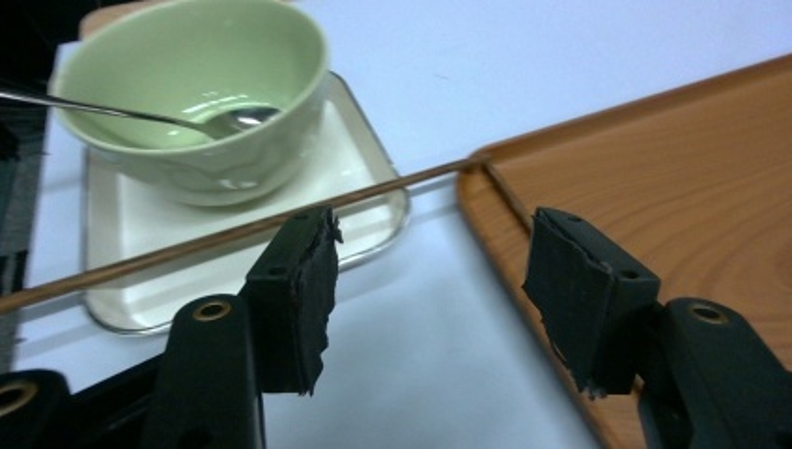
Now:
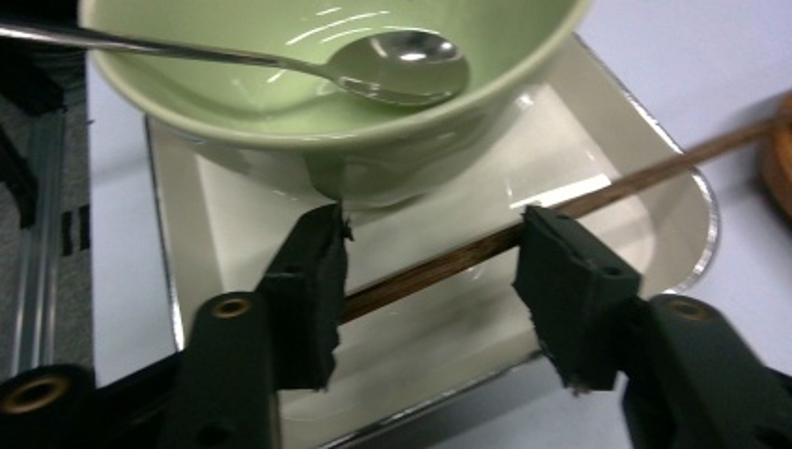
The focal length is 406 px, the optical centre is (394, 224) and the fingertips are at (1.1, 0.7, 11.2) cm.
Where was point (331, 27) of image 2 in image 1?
[210, 104]
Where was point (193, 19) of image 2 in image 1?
[124, 93]
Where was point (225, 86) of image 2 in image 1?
[140, 134]
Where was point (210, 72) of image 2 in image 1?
[131, 125]
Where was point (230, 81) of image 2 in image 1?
[144, 131]
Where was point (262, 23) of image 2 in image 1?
[167, 98]
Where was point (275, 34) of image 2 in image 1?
[175, 105]
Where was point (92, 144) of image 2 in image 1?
[46, 169]
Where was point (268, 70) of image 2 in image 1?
[167, 126]
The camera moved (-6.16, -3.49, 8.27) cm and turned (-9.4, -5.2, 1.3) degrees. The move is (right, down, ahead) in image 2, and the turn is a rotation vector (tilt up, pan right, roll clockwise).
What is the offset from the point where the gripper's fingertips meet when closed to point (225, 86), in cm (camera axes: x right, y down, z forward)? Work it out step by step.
Match in image 1: (140, 134)
Lens distortion: small
Without the rotation = (140, 134) rotated by (9.4, 5.2, -1.3) degrees = (175, 73)
Parallax in x = 175 - 225 = -50 px
Pixels from centre = 175 - 394 = -219 px
Depth = (focal length · move right - pixels from centre · move ahead) / parallax = (406 · (-6.16) - (-219) · 8.27) / (-50) = (-2500.96 - (-1811.13)) / (-50) = -689.83 / (-50) = 13.8 cm
Right of the camera = (x - centre x) · depth / focal length = (225 - 394) · 13.8 / 406 = -5.7 cm
Down from the camera = (y - centre y) · depth / focal length = (86 - 224) · 13.8 / 406 = -4.7 cm
From the fingertips = (right, down, depth) - fingertips = (-5.7, -4.7, 13.8) - (1.1, 0.7, 11.2) = (-6.8, -5.4, 2.6) cm
Between the fingers? no
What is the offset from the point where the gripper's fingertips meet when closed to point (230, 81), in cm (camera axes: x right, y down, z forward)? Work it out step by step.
Match in image 1: (144, 131)
Lens distortion: small
Without the rotation = (144, 131) rotated by (9.4, 5.2, -1.3) degrees = (179, 70)
Parallax in x = 179 - 230 = -51 px
Pixels from centre = 179 - 394 = -215 px
Depth = (focal length · move right - pixels from centre · move ahead) / parallax = (406 · (-6.16) - (-215) · 8.27) / (-51) = (-2500.96 - (-1778.05)) / (-51) = -722.91 / (-51) = 14.2 cm
Right of the camera = (x - centre x) · depth / focal length = (230 - 394) · 14.2 / 406 = -5.7 cm
Down from the camera = (y - centre y) · depth / focal length = (81 - 224) · 14.2 / 406 = -5.0 cm
From the fingertips = (right, down, depth) - fingertips = (-5.7, -5.0, 14.2) - (1.1, 0.7, 11.2) = (-6.8, -5.7, 3.0) cm
Between the fingers? no
